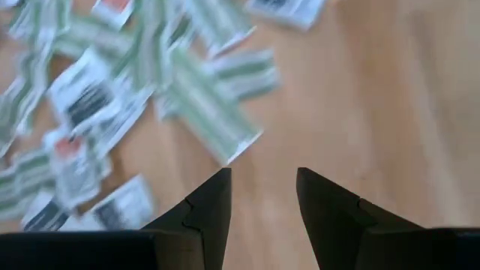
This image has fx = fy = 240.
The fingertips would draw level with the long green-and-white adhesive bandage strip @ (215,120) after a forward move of 7 centimeters.
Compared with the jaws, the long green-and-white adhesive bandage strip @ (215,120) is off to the left.
